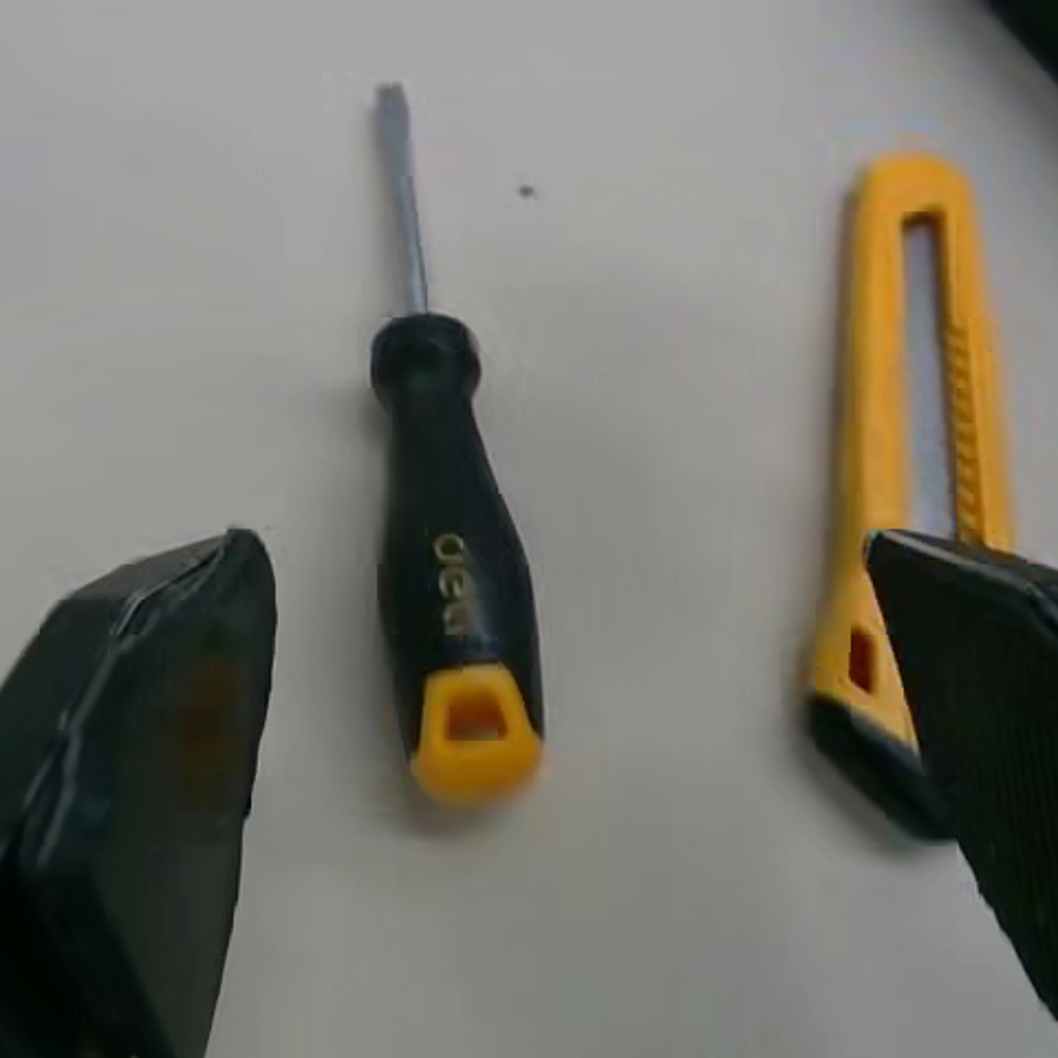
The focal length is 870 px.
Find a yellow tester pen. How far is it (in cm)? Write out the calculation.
Pixel: (922, 468)
Endpoints: (836, 487), (1007, 503)
Apparent size = √((1007 − 836)² + (503 − 487)²) = 172 px
Physical size ≈ 3.2 cm
Distance from the camera = focal length × physical size ÷ apparent size = 870 × 3.2 ÷ 172 = 16.2 cm
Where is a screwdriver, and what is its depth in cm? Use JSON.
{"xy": [452, 578], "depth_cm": 13.8}
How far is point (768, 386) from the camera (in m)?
0.178
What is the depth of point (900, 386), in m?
0.175
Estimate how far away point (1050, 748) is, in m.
0.067
